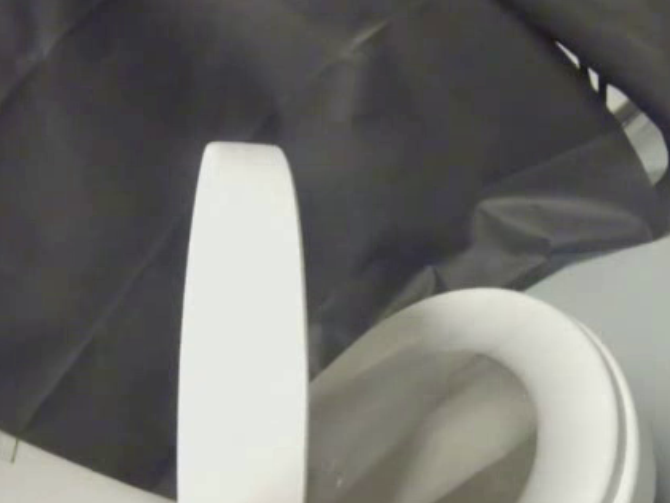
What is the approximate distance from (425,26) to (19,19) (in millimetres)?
675

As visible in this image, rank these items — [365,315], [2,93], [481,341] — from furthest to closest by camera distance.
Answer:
[365,315]
[2,93]
[481,341]

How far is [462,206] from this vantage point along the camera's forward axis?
3.274ft

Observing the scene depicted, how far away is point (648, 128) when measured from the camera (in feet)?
3.416

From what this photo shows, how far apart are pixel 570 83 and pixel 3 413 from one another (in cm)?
131.7

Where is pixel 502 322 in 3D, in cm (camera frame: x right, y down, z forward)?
(12.4, 5.7, 36.3)

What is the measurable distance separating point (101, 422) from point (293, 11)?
3.279 feet

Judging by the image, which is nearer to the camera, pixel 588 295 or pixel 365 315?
pixel 588 295

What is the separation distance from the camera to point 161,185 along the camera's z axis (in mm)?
861

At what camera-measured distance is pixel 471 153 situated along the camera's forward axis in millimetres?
935

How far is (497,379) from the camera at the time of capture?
39.2 cm

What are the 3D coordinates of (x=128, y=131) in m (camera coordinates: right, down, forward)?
(-0.344, -0.247, 0.805)

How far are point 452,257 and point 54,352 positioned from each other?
2.745 ft

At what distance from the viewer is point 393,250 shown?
105.4cm

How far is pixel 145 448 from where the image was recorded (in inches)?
39.77

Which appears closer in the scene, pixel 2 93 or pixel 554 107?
pixel 2 93

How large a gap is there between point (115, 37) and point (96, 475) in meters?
0.766

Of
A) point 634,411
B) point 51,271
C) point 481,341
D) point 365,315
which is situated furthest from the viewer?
point 365,315

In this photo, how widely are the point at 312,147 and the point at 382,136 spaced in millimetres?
130

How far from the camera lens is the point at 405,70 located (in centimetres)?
85.9

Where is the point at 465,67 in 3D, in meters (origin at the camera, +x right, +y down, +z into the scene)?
(0.226, -0.377, 0.825)

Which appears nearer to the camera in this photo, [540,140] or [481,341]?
[481,341]

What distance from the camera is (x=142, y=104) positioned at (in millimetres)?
799
